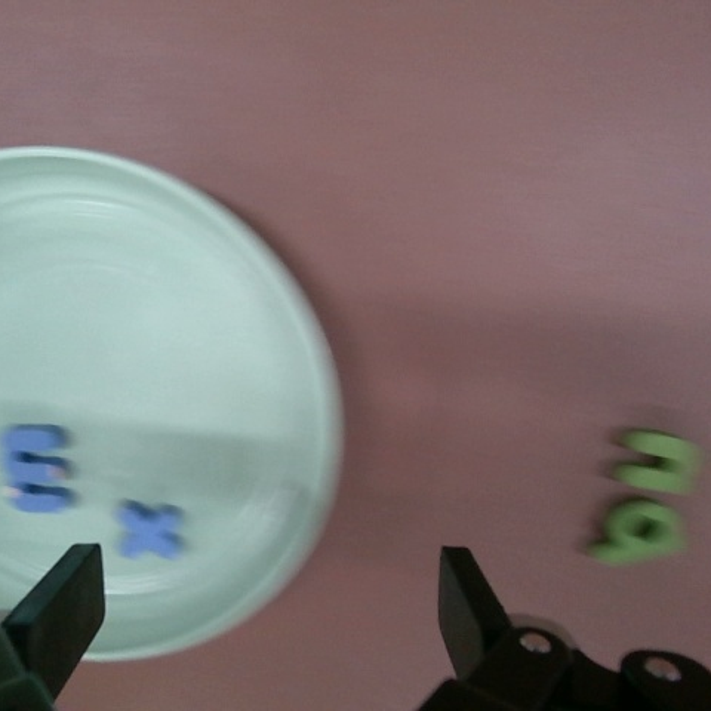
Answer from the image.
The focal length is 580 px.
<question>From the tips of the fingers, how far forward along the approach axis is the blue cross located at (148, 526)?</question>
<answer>approximately 2.9 in</answer>
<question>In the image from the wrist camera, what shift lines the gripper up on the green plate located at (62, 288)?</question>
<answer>left by 3.4 in, up by 3.4 in</answer>
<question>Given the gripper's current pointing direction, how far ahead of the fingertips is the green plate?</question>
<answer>approximately 2.6 in</answer>
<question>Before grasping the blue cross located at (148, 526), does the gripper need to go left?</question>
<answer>yes</answer>
